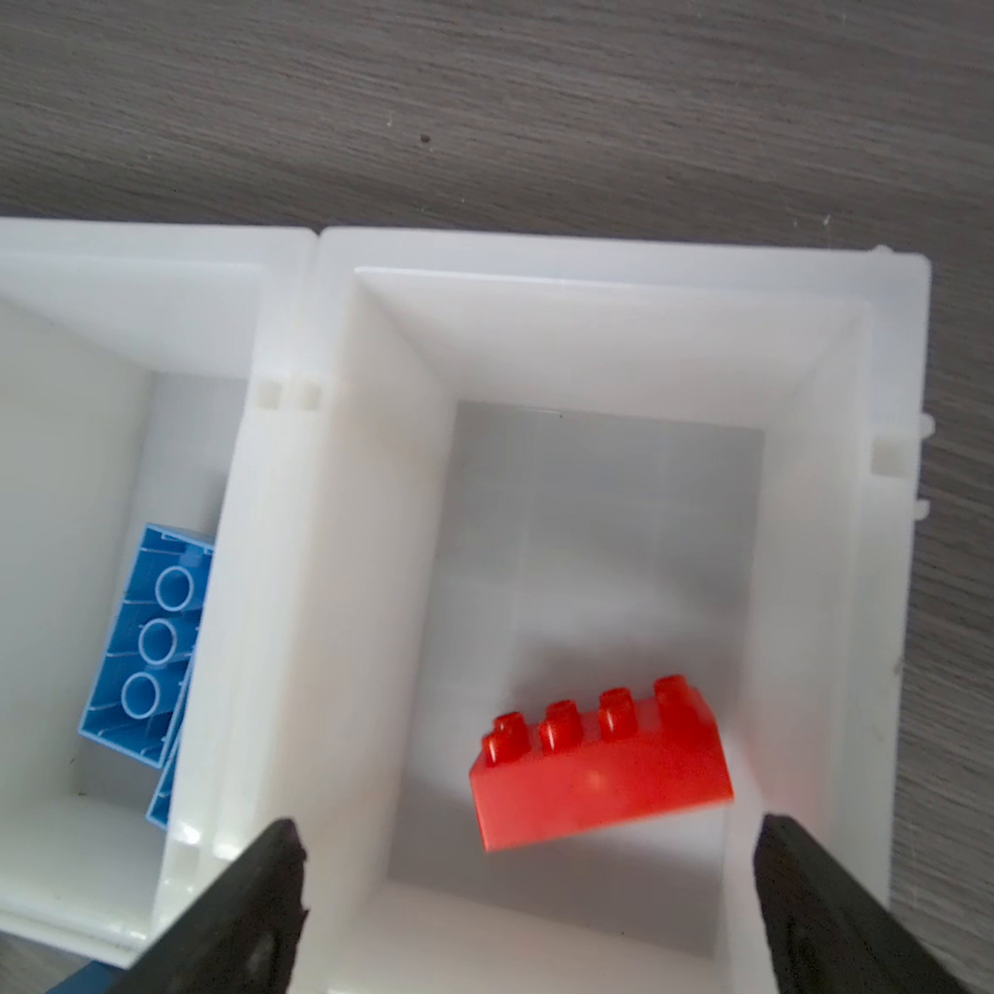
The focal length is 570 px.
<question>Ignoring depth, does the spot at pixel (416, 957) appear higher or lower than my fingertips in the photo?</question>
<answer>Lower</answer>
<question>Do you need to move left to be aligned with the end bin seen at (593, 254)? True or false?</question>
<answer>False</answer>
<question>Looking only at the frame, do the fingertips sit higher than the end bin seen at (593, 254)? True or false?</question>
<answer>False</answer>
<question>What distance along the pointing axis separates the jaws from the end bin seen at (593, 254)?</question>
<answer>Roughly 2.4 in</answer>
